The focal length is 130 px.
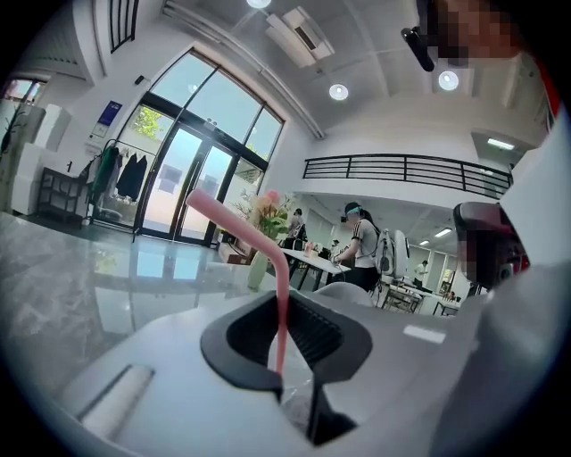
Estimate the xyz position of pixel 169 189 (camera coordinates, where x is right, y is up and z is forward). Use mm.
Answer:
(-2290, 734, 2239)

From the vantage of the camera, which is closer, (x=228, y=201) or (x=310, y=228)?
(x=228, y=201)

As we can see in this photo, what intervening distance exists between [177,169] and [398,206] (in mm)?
5679

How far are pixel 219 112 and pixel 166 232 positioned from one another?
9.933 ft

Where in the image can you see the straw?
[281, 295]

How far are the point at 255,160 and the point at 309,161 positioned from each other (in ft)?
6.82

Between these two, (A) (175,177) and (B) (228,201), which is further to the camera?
(B) (228,201)

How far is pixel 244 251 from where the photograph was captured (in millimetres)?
2931

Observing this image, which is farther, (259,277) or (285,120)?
(285,120)

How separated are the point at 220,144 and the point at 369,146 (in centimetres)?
406.2

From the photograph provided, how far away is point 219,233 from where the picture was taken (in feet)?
10.53

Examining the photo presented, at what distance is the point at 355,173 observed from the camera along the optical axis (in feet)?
11.16

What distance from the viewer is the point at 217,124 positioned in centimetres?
256.1

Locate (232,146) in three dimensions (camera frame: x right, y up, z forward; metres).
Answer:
(-1.223, 1.945, 2.940)

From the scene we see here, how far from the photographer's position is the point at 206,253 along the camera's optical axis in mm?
2704

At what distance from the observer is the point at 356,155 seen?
11.143 ft

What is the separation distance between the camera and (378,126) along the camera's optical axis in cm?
307.9

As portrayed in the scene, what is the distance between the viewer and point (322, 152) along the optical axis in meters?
4.26
